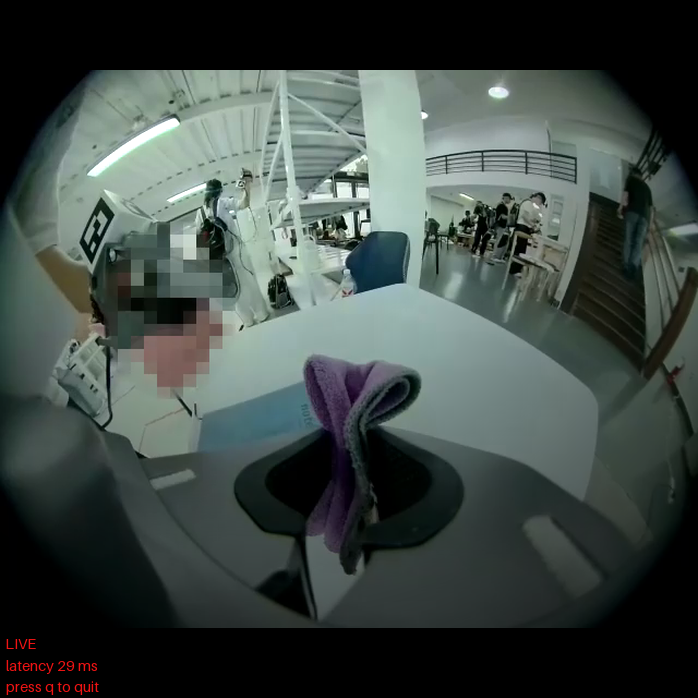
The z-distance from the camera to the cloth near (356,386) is 10 centimeters.
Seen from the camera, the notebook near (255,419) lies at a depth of 19 centimeters.
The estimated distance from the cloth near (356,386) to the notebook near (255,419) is 17 centimeters.
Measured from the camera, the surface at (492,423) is 16 centimeters away.
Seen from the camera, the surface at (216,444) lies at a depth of 16 centimeters.
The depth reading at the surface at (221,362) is 29 centimeters.
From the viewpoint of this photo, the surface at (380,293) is 48 centimeters away.
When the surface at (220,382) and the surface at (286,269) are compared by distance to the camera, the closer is the surface at (220,382).
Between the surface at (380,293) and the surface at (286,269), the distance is 377 centimeters.
